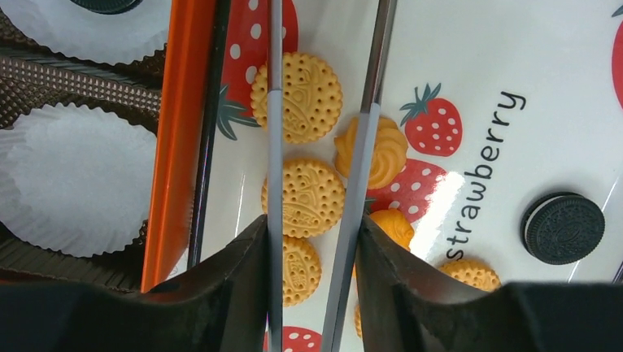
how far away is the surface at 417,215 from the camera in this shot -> 0.216 meters
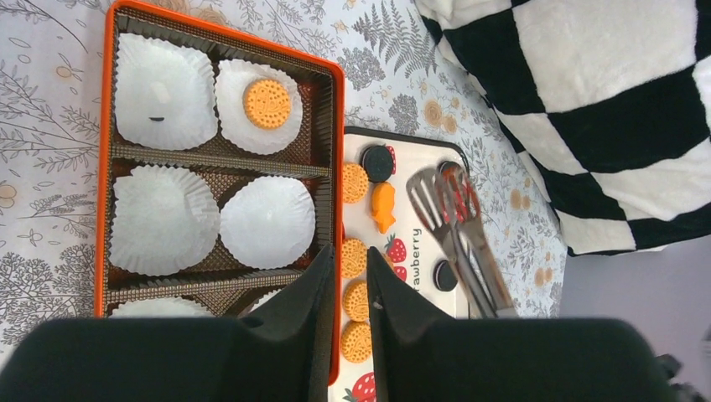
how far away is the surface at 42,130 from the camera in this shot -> 0.264 meters
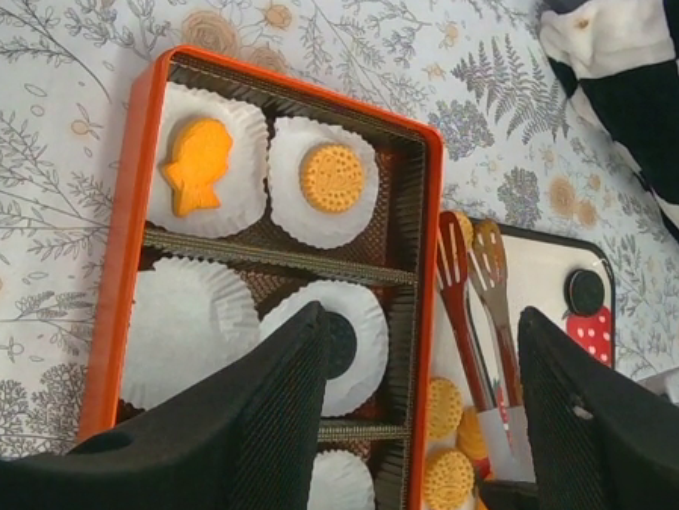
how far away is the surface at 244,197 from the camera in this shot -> 0.428 meters
